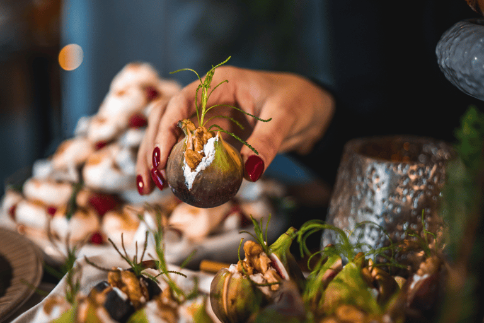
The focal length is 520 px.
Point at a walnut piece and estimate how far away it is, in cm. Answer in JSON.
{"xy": [195, 143], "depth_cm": 29.8}
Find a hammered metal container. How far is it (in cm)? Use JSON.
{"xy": [388, 188], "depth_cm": 37.0}
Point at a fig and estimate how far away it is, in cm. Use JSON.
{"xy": [205, 155], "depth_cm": 29.6}
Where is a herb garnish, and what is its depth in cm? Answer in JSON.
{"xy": [205, 99], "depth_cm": 31.7}
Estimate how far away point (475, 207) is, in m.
0.228
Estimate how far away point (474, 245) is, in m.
0.228
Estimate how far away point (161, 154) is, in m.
0.324
